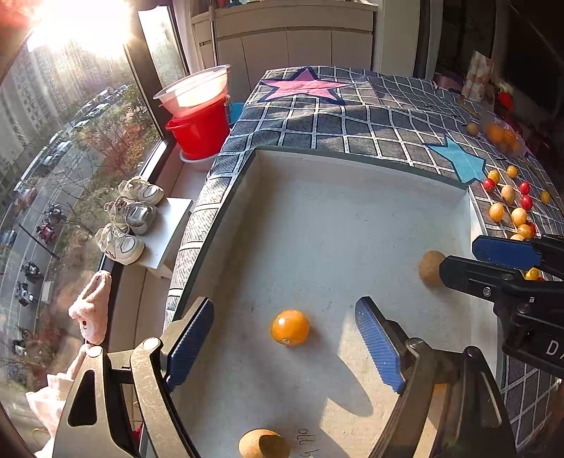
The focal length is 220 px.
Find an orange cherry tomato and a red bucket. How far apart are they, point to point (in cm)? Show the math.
Orange cherry tomato: pixel (290, 327), depth ≈ 11.3 cm
Red bucket: pixel (201, 132), depth ≈ 89.5 cm
Difference in the image plane ≈ 69.1 cm
Depth difference = 89.5 - 11.3 = 78.2 cm
Straight-line distance = sqrt(difference in the image plane^2 + depth difference^2) = sqrt(69.1^2 + 78.2^2) = 104.4 cm
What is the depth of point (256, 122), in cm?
27.8
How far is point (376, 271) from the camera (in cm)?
14.6
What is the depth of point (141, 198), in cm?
66.5
